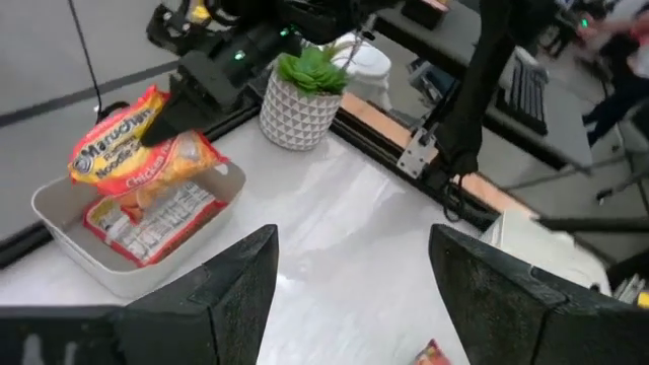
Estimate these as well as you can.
I need to know whether the white bin located at (62, 199) is less than 30 inches from the hand's fingertips. Yes.
Lateral offset, tool tip to the orange plastic noodle packet located at (134, 171) (inches)? Roughly is fine. Left by 8 inches.
What's the along-axis gap between the gripper tips and the orange plastic noodle packet located at (134, 171) (inches)? Roughly is fine. 8 inches.
